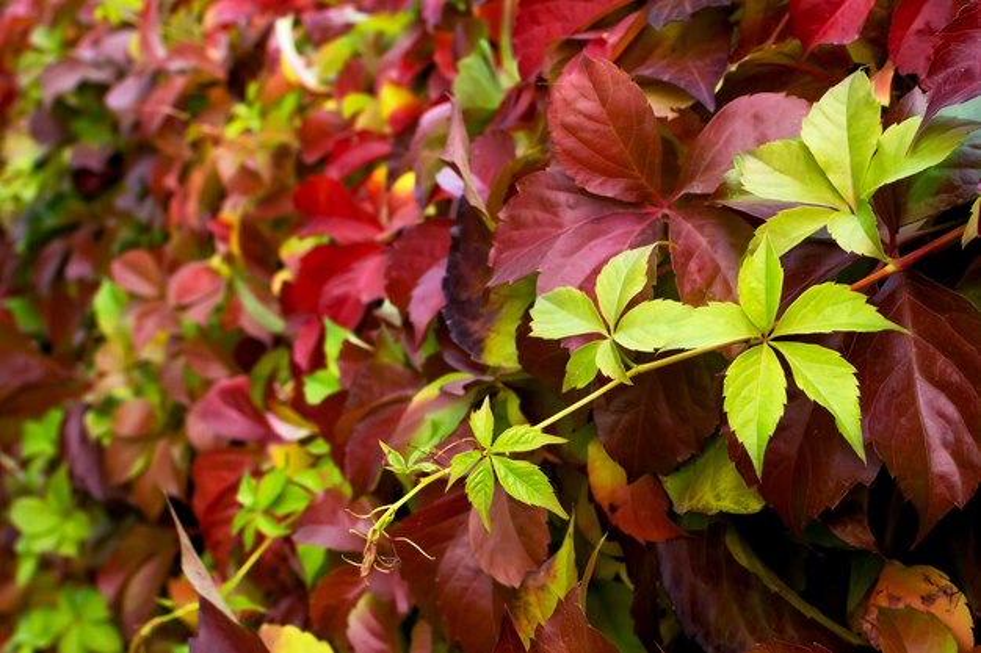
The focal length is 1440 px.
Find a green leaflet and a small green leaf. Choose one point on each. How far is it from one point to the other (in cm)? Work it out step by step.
Green leaflet: pixel (845, 133), depth ~ 53.8 cm
Small green leaf: pixel (831, 312), depth ~ 50.4 cm
Offset in the image plane ~ 6.8 cm
Depth offset = 53.8 - 50.4 = 3.4 cm
Straight-line distance = sqrt(offset in the image plane**2 + depth offset**2) = sqrt(6.8**2 + 3.4**2) = 7.6 cm
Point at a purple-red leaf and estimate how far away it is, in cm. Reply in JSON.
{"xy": [605, 132], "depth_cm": 59.4}
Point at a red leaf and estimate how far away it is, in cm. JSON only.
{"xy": [563, 232], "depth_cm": 59.4}
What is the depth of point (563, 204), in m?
0.60
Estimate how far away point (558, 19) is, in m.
0.69
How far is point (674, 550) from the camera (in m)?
0.62
